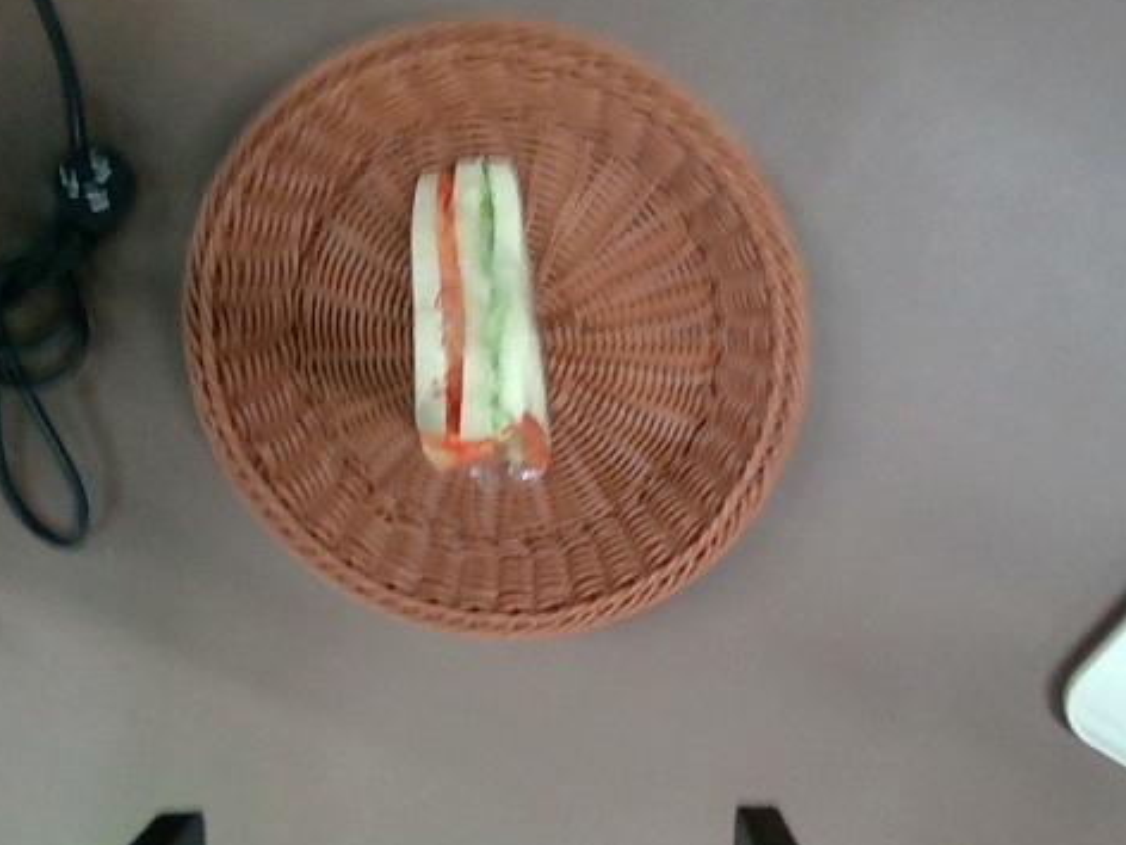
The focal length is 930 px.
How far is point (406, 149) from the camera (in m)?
0.438
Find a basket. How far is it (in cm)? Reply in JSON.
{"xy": [654, 492], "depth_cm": 48.7}
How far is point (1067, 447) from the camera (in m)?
0.485
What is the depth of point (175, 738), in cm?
55.7
